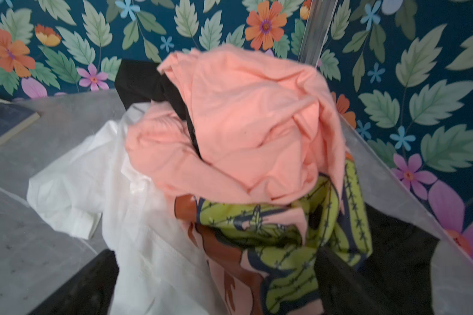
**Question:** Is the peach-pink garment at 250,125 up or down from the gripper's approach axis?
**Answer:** up

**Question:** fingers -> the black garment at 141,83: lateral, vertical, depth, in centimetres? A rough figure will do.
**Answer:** 9 cm left, 4 cm up and 19 cm forward

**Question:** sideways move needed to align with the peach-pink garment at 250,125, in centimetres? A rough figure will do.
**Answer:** 3 cm right

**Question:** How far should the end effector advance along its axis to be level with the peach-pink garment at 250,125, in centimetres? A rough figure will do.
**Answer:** ~10 cm

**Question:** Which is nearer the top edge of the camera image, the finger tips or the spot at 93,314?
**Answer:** the finger tips

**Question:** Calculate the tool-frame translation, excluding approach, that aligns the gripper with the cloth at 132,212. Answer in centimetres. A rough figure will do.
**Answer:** 8 cm left and 6 cm down

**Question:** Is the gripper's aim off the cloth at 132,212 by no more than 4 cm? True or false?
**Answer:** false

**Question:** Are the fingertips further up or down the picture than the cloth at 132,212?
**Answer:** down

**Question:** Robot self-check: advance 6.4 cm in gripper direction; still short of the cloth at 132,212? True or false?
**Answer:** true

